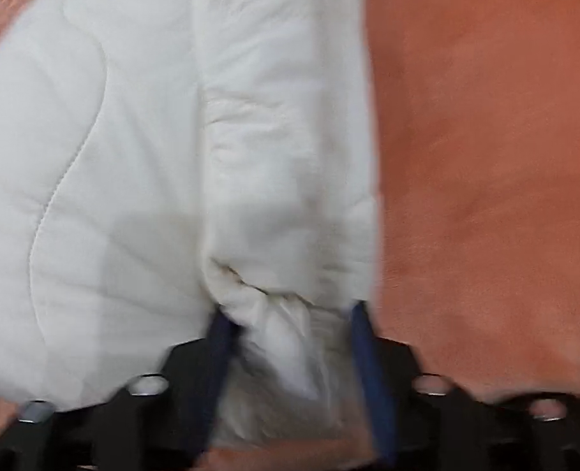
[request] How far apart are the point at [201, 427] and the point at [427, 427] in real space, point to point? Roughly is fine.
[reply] 0.05m
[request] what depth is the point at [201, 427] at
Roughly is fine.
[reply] 0.07m
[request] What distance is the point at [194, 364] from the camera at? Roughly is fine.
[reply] 0.09m
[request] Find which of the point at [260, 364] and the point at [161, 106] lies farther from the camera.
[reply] the point at [161, 106]
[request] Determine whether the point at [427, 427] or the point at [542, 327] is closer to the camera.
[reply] the point at [427, 427]
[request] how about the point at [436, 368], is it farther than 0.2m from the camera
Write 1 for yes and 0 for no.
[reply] 0
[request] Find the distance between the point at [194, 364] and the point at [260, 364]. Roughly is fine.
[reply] 0.03m
